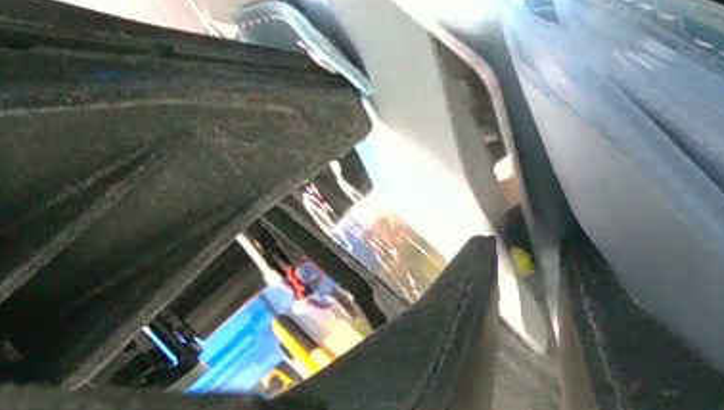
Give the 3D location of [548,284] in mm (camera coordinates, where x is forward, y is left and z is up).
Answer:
(136, -31, -13)

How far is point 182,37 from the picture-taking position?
0.503 ft

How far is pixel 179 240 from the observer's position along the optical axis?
0.161 m

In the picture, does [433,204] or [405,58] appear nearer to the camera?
[405,58]

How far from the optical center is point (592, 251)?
0.401 ft

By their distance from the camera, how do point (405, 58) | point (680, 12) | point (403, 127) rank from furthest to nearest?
1. point (403, 127)
2. point (405, 58)
3. point (680, 12)

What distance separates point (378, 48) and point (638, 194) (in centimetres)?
6.3

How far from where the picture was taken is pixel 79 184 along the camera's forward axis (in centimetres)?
14.6

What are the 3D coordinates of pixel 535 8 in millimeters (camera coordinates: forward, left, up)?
(96, -21, 23)

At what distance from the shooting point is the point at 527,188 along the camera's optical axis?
121 millimetres

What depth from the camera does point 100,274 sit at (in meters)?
0.158

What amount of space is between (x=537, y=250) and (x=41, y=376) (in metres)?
0.087

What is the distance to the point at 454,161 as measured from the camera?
139 millimetres

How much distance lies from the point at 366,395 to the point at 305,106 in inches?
3.32

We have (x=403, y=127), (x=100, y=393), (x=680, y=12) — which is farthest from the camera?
(x=403, y=127)

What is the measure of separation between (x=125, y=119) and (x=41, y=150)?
0.042ft

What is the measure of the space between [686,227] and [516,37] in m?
0.031

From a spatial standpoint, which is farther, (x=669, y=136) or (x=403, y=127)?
(x=403, y=127)

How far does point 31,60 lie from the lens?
0.433ft

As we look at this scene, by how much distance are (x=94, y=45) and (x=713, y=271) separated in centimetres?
10.3

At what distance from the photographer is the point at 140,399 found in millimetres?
37

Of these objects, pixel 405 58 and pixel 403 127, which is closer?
pixel 405 58

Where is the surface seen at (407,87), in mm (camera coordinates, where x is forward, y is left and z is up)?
(139, -8, 20)
